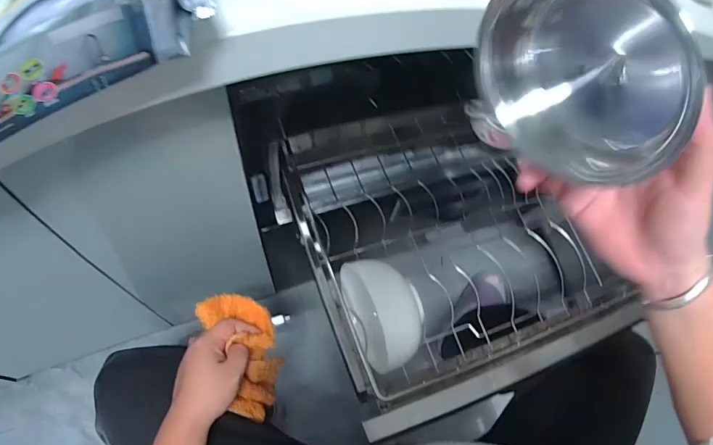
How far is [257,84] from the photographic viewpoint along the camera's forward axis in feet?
1.188

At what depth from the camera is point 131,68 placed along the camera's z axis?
0.223 m

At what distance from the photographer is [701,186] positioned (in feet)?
0.596

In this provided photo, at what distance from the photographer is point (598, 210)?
0.249 meters

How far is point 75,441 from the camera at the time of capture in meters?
0.874

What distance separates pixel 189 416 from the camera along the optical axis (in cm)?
39.8
